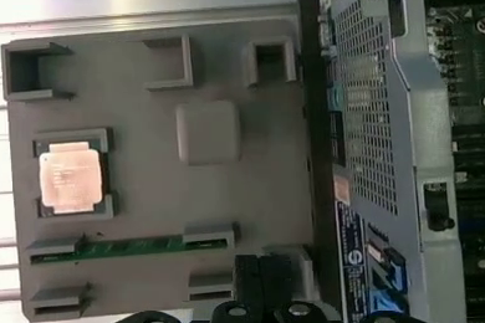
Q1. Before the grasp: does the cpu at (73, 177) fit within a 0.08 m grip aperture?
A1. yes

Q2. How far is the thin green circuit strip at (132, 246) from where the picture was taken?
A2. 0.349 m

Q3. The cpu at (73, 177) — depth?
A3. 0.348 m

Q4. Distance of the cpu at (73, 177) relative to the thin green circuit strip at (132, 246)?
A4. 0.065 m

